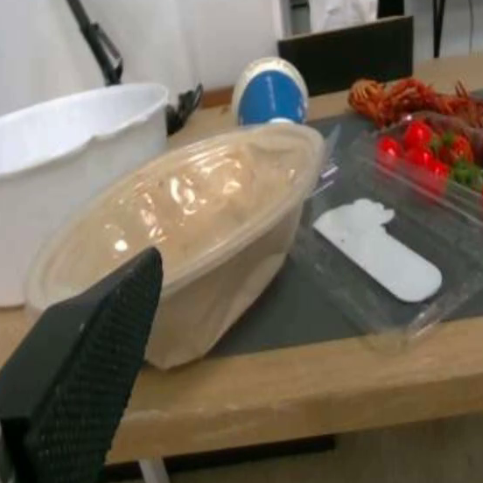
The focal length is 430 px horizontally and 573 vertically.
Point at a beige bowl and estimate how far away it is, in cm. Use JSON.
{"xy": [217, 203], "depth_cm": 33.7}
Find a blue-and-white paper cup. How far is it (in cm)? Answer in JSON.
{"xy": [269, 92], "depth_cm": 44.5}
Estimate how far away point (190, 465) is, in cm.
113.1
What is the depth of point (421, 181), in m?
0.337
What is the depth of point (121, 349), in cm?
9.4
